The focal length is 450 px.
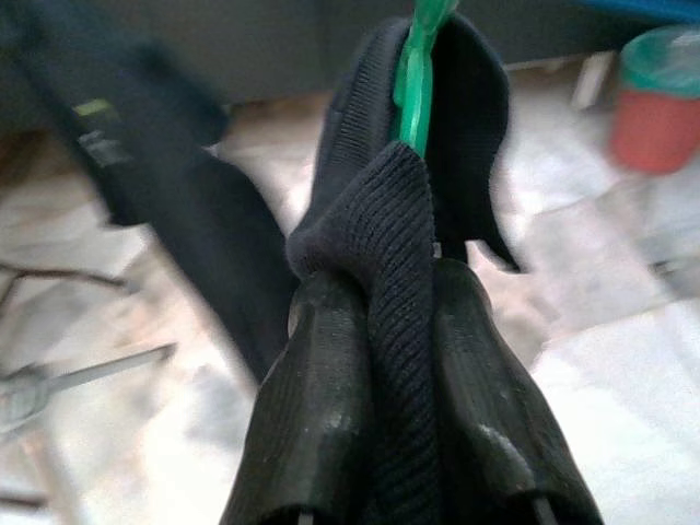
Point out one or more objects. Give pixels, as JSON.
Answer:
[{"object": "green hanger", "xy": [418, 65]}]

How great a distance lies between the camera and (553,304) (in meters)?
0.907

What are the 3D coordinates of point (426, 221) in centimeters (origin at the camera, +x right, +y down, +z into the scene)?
(1.1, -0.6, 6.9)

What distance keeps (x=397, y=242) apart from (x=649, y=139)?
123.5 cm

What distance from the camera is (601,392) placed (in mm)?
788

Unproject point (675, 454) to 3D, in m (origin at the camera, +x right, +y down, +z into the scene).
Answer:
(0.525, 0.317, 0.714)

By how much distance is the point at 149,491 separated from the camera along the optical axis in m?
0.754

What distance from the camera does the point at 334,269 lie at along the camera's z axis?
79mm

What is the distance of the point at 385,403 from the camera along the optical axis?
63 millimetres

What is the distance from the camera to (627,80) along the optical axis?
3.337ft

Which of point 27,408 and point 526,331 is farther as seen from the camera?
point 526,331

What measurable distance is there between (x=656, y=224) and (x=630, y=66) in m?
0.369

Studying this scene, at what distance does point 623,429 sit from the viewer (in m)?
0.744

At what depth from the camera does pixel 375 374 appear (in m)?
0.064

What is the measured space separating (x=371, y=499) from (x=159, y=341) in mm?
969

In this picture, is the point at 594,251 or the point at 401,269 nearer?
the point at 401,269

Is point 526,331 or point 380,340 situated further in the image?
point 526,331
